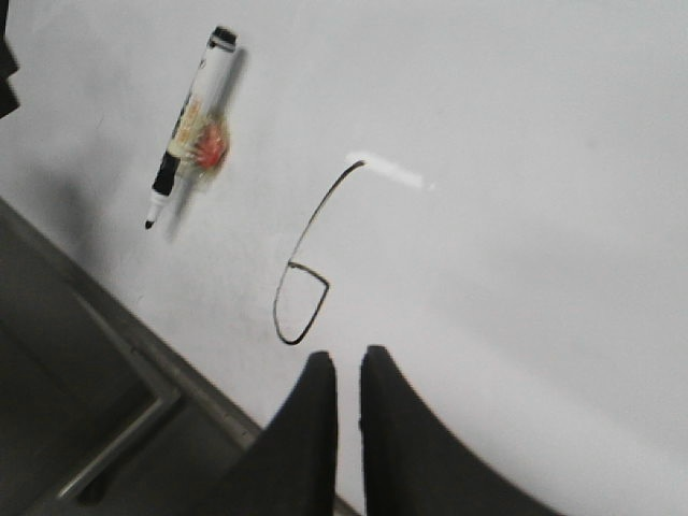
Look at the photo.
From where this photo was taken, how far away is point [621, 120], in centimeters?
Approximately 19.5 cm.
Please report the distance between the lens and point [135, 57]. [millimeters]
It's 420 mm away.
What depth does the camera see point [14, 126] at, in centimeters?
Approximately 57.1 cm.
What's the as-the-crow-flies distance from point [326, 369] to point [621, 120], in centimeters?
Somewhere around 15.6 cm.
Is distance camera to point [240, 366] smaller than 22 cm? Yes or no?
No
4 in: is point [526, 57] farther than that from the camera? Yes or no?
Yes
